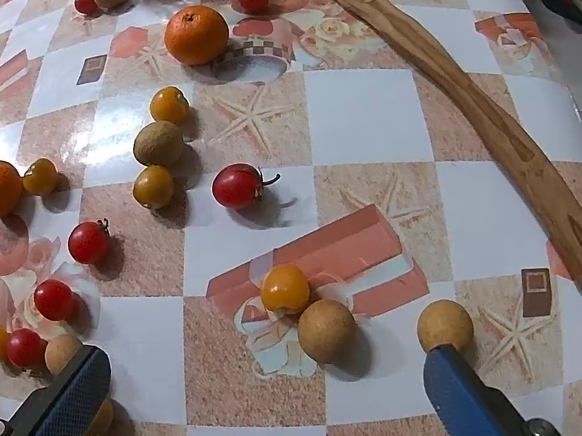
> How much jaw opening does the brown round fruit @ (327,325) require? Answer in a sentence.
A grasp on the brown round fruit @ (327,325) requires a jaw opening of about 2.5 centimetres.
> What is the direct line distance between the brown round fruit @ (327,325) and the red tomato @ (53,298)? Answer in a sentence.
From the brown round fruit @ (327,325) to the red tomato @ (53,298) it is 13.2 centimetres.
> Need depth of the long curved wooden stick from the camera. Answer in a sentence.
From the lens, the long curved wooden stick is about 15.0 centimetres away.
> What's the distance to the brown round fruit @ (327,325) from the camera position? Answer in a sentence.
In this image, the depth of the brown round fruit @ (327,325) is roughly 14.6 centimetres.
